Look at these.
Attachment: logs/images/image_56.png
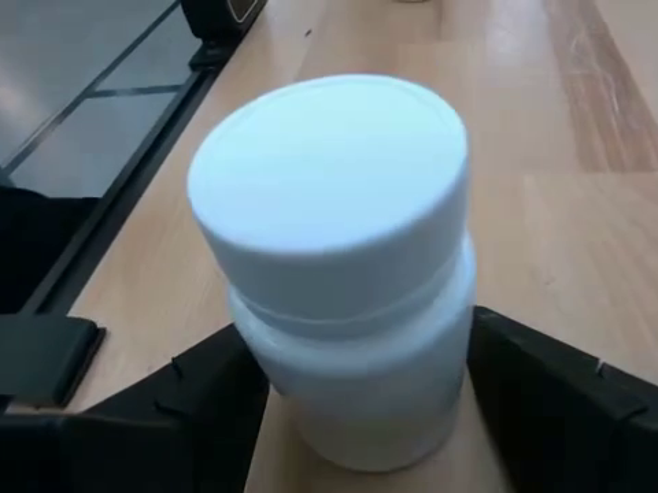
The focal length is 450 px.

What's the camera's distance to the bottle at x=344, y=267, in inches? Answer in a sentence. Its depth is about 1.8 in.
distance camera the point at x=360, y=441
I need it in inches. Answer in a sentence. The point at x=360, y=441 sits about 2.9 in away.
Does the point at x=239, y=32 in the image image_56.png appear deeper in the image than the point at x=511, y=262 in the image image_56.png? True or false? True
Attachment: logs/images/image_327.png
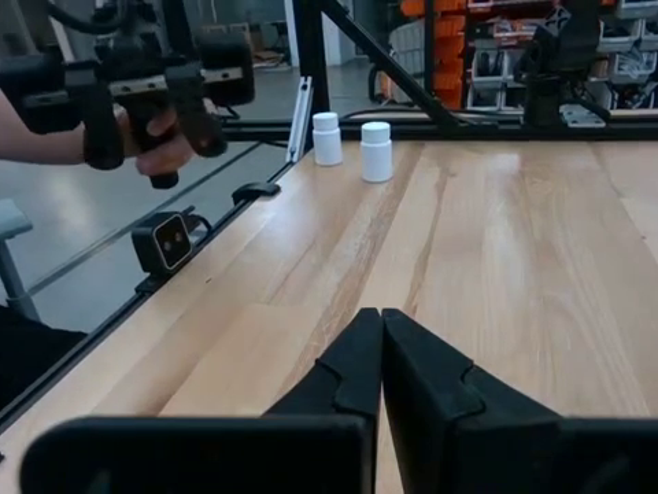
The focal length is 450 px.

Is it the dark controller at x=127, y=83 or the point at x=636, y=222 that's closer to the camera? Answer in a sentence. The dark controller at x=127, y=83 is closer to the camera.
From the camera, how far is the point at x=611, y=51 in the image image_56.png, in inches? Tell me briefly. Roughly 6.1 in.
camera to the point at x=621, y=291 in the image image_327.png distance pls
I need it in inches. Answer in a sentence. It's about 13.4 in away.
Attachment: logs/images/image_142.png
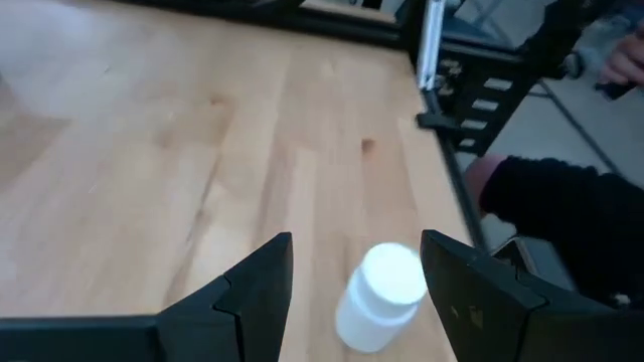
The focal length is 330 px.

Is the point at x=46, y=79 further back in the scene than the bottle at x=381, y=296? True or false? True
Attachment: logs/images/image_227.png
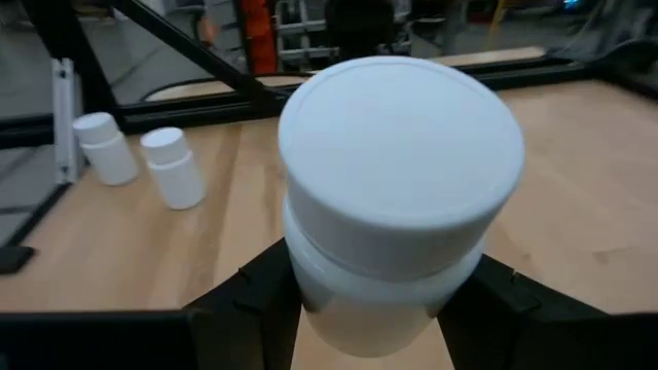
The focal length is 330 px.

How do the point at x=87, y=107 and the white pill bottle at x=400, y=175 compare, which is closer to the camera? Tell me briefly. The white pill bottle at x=400, y=175.
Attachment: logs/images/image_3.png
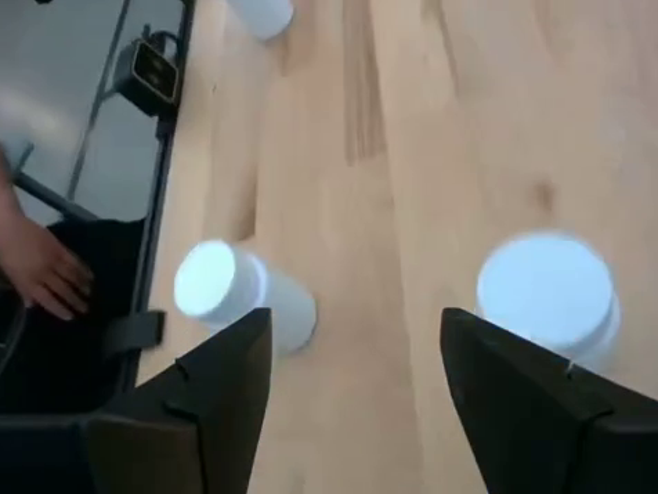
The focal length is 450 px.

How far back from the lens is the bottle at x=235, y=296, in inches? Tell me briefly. Roughly 8.0 in from the viewpoint.
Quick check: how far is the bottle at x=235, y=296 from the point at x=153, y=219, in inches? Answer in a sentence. They're about 7.2 in apart.
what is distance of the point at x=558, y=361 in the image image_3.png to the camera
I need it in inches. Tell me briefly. Somewhere near 3.0 in.
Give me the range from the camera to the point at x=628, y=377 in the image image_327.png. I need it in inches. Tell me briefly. Looks like 10.5 in.
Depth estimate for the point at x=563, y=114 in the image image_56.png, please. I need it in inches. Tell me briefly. 5.4 in or so.
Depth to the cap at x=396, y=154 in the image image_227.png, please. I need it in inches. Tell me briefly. 2.1 in, roughly.
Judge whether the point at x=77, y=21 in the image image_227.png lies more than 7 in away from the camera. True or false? True
